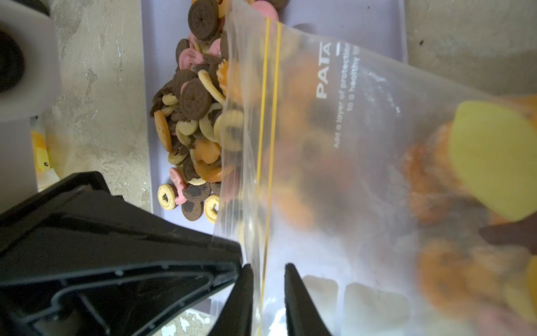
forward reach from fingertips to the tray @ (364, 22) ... 11.3 centimeters.
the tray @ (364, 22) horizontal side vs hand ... Right.
